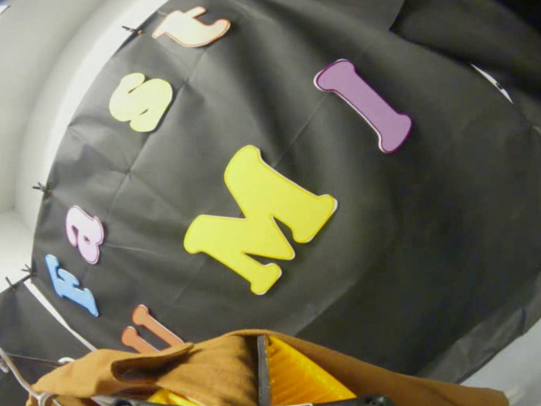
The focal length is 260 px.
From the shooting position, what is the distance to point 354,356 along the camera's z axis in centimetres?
63.3

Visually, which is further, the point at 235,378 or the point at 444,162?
the point at 444,162

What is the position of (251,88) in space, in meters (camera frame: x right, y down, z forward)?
(-0.042, -0.348, 0.621)

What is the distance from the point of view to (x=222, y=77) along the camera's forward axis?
2.088ft

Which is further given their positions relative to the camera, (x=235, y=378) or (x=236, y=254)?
(x=236, y=254)

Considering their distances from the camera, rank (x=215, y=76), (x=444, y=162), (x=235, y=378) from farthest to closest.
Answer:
(x=215, y=76) > (x=444, y=162) > (x=235, y=378)

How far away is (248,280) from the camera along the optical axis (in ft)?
2.108

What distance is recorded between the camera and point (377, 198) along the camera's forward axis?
1.928 ft

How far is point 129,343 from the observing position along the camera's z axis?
0.719 m

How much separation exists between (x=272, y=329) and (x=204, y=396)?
65.8cm

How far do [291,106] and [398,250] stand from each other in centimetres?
49.5

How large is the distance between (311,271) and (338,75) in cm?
57.8

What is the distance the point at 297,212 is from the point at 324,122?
0.259 m

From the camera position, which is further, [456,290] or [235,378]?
[456,290]

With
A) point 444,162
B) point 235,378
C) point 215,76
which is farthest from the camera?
point 215,76

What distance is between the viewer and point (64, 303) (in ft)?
2.467

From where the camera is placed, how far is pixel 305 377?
0.082m

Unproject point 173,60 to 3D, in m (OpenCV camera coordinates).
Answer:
(-0.294, -0.539, 0.664)

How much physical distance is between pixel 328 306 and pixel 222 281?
30.0 centimetres

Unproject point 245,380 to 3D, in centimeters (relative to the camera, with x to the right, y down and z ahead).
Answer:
(-0.8, 8.0, 7.9)

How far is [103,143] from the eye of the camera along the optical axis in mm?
708

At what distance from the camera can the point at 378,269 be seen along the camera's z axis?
605 mm

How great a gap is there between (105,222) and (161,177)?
0.914 ft
